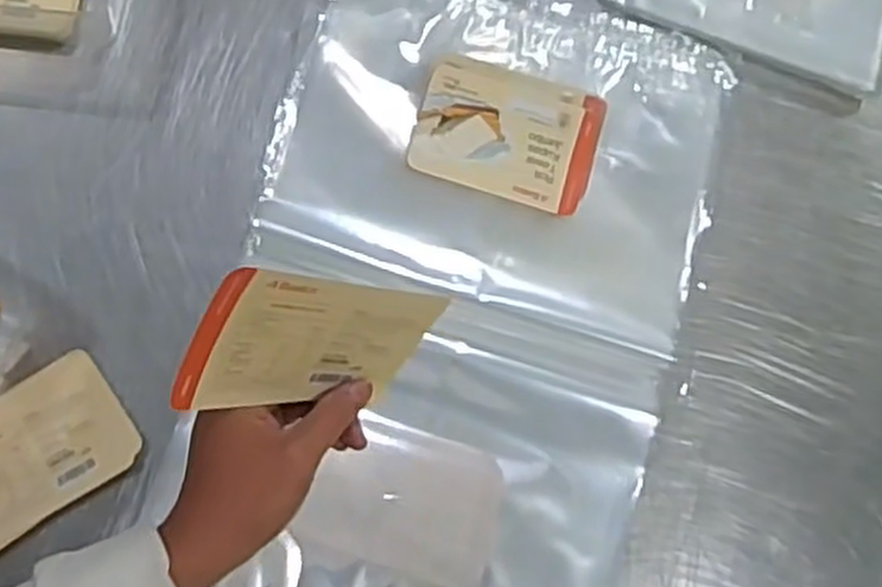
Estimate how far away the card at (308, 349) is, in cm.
43.5
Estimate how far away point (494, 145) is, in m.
0.661
